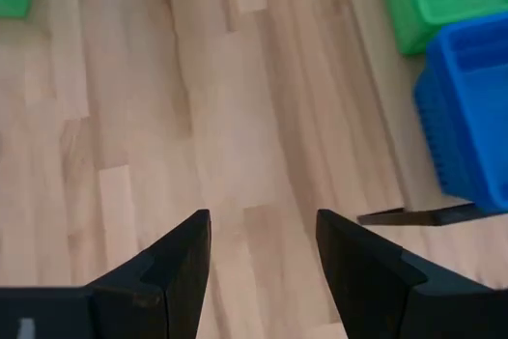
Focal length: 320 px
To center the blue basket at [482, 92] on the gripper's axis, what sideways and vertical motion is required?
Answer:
173 millimetres right, 27 millimetres up
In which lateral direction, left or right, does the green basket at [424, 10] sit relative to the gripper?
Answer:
right
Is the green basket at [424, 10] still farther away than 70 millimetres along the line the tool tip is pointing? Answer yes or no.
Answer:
yes
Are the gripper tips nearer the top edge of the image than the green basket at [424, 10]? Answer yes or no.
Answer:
no
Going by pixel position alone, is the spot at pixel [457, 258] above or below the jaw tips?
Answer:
below
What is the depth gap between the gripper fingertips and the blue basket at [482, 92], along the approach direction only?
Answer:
144 millimetres
